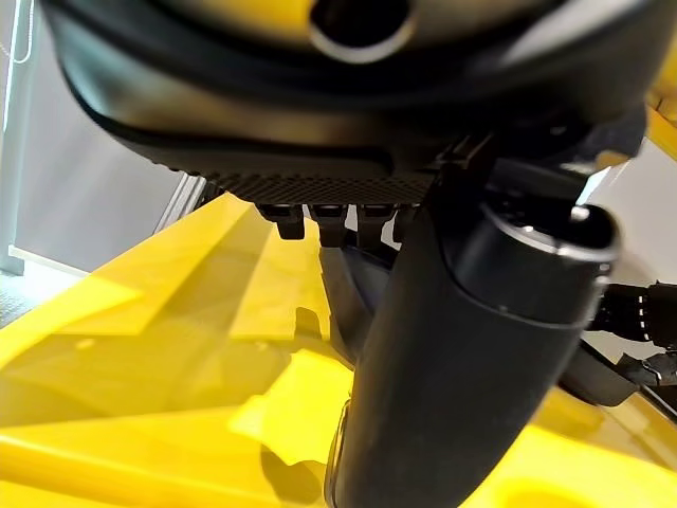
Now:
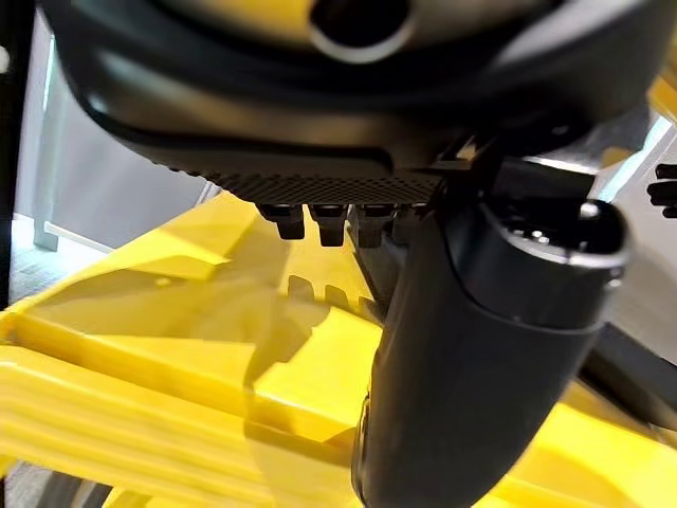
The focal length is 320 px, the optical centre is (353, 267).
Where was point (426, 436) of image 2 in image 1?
on the gripper
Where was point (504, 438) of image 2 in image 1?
on the gripper
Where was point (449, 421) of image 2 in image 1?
on the gripper
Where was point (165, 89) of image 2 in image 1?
on the gripper
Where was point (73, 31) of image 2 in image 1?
on the gripper
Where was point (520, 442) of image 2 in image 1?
on the gripper
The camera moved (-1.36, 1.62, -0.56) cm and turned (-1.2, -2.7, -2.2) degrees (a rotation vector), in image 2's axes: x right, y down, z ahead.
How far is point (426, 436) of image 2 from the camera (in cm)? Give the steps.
In image 1: it moves with the camera, so can't triangulate
Depth ≈ 7.1 cm
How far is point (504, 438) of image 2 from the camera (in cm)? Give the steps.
In image 1: it moves with the camera, so can't triangulate
Depth ≈ 6.7 cm
